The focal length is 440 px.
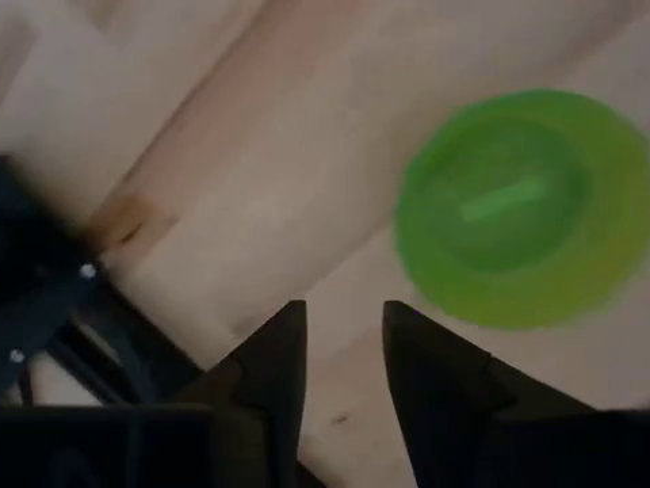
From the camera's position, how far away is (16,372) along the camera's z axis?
304 millimetres

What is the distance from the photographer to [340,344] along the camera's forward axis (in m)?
0.309

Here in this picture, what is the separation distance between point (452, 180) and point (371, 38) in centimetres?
9.3

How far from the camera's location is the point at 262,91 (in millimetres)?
256

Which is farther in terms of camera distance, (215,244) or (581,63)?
(215,244)

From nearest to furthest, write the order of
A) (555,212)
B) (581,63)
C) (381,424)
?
(581,63) → (555,212) → (381,424)

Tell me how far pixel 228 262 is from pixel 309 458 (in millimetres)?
177

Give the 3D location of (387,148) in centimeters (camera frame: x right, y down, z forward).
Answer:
(3.7, -5.6, 26.1)

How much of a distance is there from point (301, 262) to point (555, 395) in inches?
9.18

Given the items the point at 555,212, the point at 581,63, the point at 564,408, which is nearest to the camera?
the point at 564,408

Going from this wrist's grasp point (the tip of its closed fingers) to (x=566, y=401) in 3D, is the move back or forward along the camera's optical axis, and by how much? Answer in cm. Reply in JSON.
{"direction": "back", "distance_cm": 4.7}

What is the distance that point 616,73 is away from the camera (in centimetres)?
23.7

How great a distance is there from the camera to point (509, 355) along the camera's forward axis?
0.300 meters

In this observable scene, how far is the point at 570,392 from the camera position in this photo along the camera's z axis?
0.305m

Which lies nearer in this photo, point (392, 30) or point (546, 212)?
point (392, 30)

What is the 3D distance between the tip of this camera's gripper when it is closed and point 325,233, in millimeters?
175

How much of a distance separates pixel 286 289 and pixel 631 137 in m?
0.221

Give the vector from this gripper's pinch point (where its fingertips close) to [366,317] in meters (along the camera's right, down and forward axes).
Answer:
(0.022, 0.030, 0.191)

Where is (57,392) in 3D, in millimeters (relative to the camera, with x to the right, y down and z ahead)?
(-209, 116, 330)

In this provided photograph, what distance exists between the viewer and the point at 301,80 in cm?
25.2

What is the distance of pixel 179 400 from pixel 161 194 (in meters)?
0.246

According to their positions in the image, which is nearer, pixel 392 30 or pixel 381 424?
pixel 392 30

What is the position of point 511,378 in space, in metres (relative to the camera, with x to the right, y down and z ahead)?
(0.028, 0.021, 0.068)

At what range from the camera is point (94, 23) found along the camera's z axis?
0.252 meters

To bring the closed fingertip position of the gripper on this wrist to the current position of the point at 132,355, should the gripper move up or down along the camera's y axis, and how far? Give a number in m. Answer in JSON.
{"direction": "down", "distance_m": 0.060}

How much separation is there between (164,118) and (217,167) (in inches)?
1.71

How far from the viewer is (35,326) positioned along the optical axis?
11.59 inches
